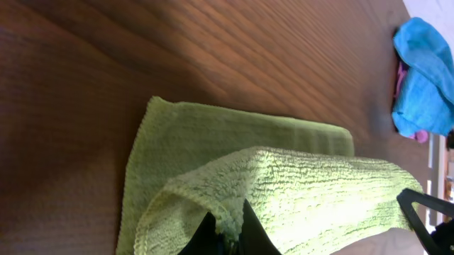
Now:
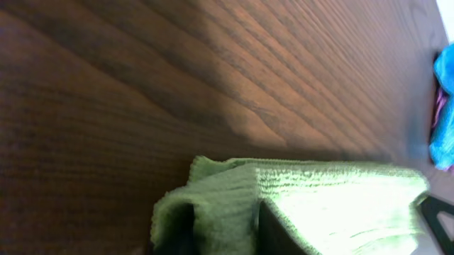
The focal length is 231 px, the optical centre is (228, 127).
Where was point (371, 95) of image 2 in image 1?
[320, 63]
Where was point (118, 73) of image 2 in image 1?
[70, 26]
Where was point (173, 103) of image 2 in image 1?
[119, 53]
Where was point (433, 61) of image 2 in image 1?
[392, 37]
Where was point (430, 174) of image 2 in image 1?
[395, 142]
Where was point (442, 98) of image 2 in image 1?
[402, 71]
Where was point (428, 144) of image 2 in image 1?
[390, 113]
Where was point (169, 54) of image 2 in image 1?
[113, 15]
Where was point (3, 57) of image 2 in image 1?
out of view
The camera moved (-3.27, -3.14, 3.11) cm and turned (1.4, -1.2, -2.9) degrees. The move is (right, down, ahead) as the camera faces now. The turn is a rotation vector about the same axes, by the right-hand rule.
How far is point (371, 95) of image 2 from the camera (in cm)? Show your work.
Same point in image 1: (320, 63)
Lens distortion: small
Corrected for the turn = (320, 63) rotated by (-1.4, 1.2, 2.9) degrees = (328, 73)
Disparity in x = 328 - 371 = -43 px
Pixels from centre = 328 - 228 = 100 px
Depth = (focal length * move right - pixels from centre * move ahead) / disparity = (231 * (-3.27) - 100 * 3.11) / (-43) = (-755.37 - 311) / (-43) = -1066.37 / (-43) = 24.8 cm
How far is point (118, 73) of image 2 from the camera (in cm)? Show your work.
Same point in image 1: (70, 26)
Lens distortion: small
Corrected for the turn = (70, 26) rotated by (-1.4, 1.2, 2.9) degrees = (84, 26)
Disparity in y = 26 - 73 = -47 px
Pixels from centre = 26 - 127 = -101 px
Depth = (focal length * move down - pixels from centre * move ahead) / disparity = (231 * (-3.14) - (-101) * 3.11) / (-47) = (-725.34 - (-314.11)) / (-47) = -411.23 / (-47) = 8.7 cm
